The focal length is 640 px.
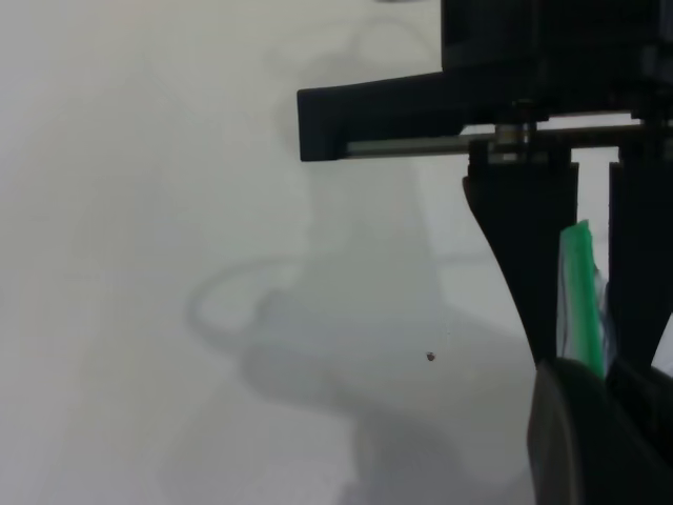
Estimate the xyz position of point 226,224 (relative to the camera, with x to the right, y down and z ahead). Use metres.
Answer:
(-0.059, -0.018, 0.327)

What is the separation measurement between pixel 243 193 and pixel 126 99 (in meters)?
0.086

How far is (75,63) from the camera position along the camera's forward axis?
0.359 metres

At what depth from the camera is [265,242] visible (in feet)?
1.066

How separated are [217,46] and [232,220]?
0.113 m

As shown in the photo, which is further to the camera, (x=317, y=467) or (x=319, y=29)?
(x=319, y=29)

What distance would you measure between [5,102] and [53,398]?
0.165 metres

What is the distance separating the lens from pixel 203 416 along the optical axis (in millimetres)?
291

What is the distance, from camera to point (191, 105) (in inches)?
13.96

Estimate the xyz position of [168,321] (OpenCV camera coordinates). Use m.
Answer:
(-0.082, 0.029, 0.304)

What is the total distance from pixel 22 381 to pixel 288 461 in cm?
12.3

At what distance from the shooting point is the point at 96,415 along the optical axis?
0.285 meters

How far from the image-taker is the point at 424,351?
0.316 metres

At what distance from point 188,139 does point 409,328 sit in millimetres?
154

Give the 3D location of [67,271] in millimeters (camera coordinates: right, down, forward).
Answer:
(-131, 6, 308)

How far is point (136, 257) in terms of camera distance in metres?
0.315

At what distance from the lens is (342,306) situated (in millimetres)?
316

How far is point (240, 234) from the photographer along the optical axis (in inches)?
12.80

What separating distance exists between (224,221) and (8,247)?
0.334ft
